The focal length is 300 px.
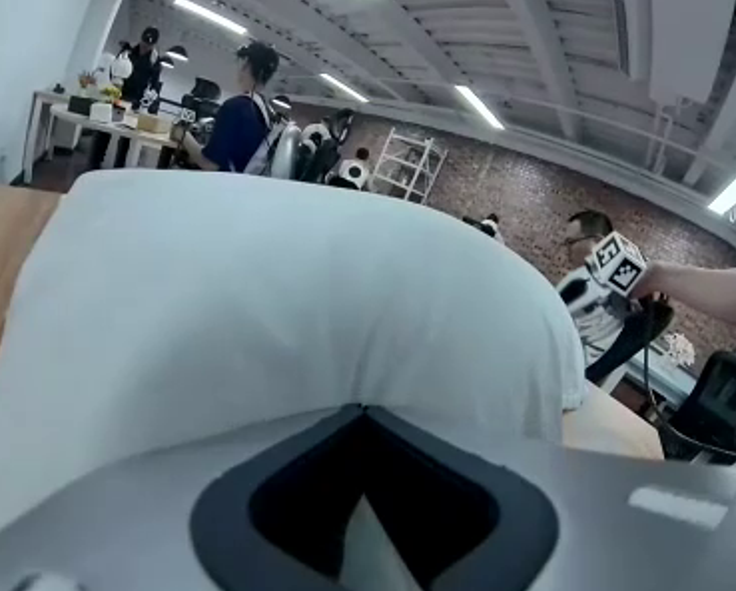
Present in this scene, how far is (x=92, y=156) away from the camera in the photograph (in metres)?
1.17

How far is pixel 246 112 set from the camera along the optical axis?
3.857 feet

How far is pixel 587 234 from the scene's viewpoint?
1.05 m

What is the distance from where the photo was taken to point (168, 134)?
1.30 metres

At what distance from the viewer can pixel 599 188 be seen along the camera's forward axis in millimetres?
3798

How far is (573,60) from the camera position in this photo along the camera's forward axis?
7.472 ft

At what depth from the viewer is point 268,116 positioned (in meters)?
1.26

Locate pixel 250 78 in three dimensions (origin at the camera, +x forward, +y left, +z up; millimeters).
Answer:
(1190, 576, 1053)

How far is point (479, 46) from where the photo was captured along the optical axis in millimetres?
2885

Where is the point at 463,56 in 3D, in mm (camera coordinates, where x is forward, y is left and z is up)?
(3297, -1357, 3237)

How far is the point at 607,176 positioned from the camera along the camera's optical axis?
3.58m

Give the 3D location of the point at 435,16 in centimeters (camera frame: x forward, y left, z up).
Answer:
(260.9, -82.9, 320.3)
